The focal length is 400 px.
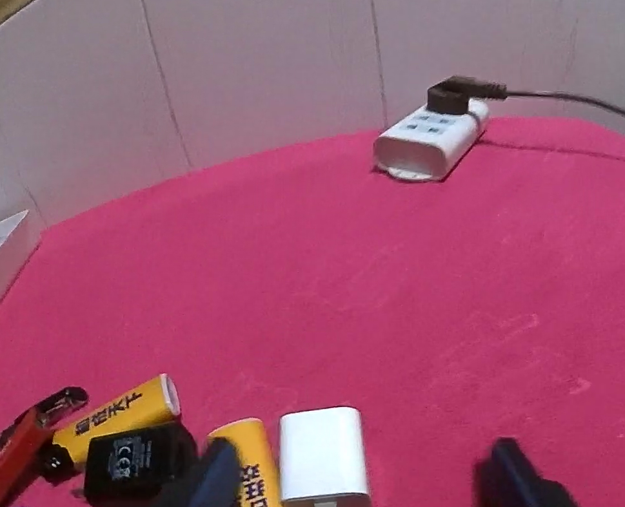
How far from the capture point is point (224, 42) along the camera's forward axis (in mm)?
317

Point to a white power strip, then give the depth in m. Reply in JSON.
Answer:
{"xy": [432, 137], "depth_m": 0.256}

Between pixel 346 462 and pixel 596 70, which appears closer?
pixel 346 462

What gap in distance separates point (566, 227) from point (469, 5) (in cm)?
24.7

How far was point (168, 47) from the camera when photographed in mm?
313

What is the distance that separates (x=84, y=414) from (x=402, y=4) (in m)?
0.38

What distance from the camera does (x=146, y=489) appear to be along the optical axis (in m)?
0.11

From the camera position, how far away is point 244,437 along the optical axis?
12.2 cm

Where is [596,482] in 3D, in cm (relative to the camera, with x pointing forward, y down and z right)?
(8.5, 6.8, 8.9)

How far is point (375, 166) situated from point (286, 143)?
0.11 m

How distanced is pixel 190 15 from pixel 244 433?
34.0cm

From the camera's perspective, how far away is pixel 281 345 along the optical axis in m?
0.17

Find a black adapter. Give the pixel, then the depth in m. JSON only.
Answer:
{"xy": [135, 457], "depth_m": 0.114}

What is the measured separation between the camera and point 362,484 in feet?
0.29

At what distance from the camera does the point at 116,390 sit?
0.17 m

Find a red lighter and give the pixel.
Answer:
[13,460]

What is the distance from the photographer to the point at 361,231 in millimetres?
227

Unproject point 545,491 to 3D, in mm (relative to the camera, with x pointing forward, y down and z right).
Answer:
(68, 53, 53)

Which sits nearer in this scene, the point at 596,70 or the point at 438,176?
the point at 438,176

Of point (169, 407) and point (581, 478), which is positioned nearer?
point (581, 478)

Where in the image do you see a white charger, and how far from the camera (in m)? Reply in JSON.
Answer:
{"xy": [326, 460], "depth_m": 0.095}
